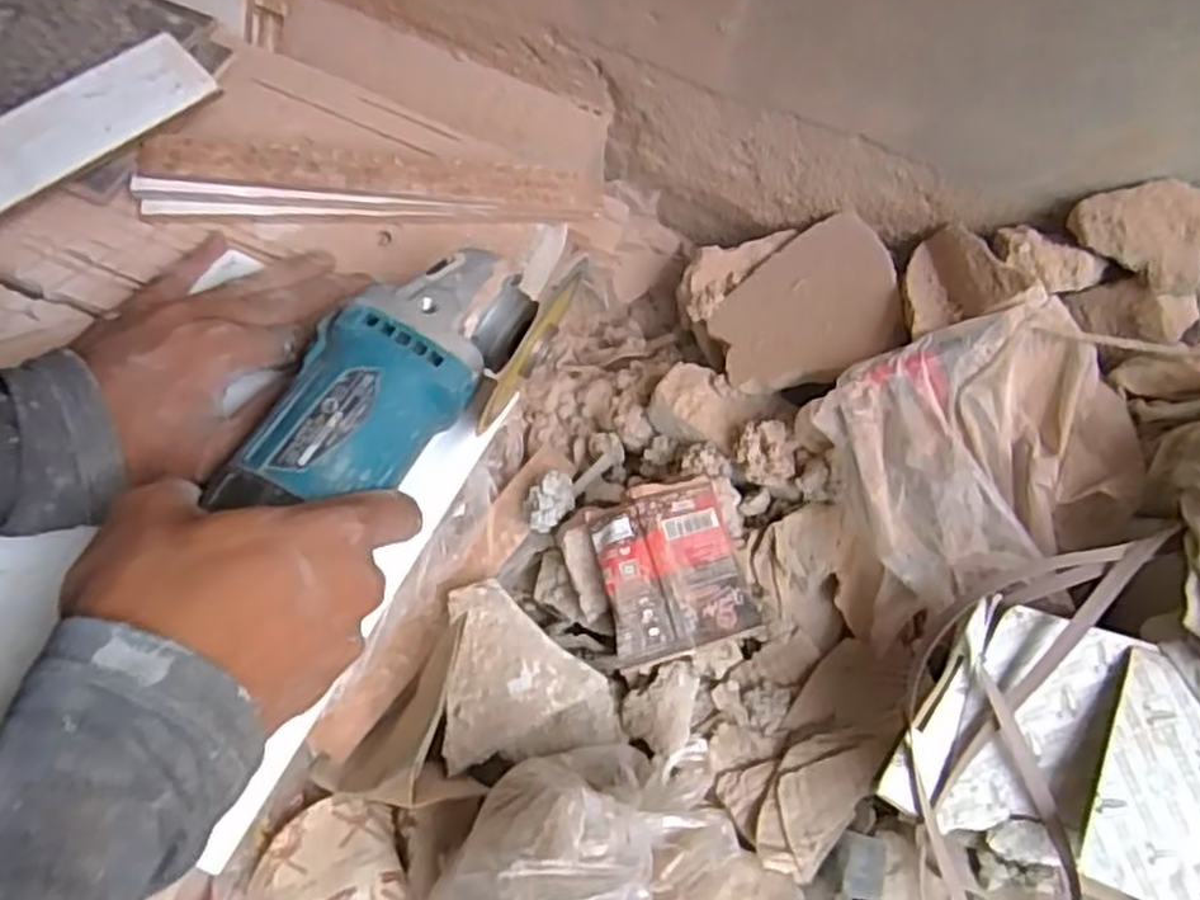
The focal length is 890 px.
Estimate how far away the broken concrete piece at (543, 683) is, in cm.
55.8
